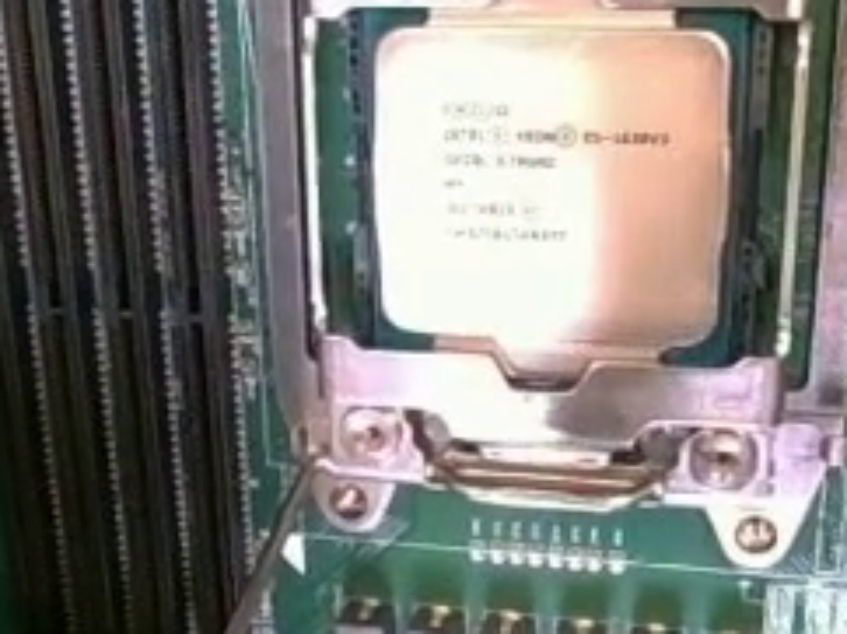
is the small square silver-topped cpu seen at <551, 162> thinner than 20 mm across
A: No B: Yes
A: No
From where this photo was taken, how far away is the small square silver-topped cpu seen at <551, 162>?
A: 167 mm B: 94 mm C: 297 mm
A: 167 mm
